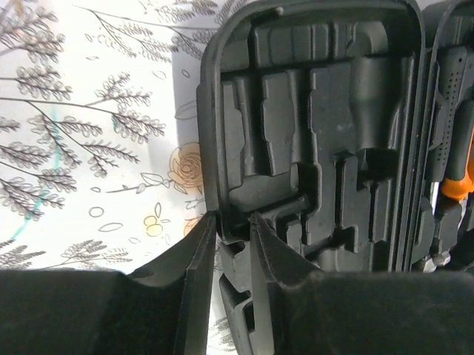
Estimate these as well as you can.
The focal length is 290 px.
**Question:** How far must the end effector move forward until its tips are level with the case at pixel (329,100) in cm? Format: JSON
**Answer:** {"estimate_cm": 5.5}

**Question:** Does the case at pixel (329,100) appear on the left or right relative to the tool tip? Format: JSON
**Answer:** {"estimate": "right"}

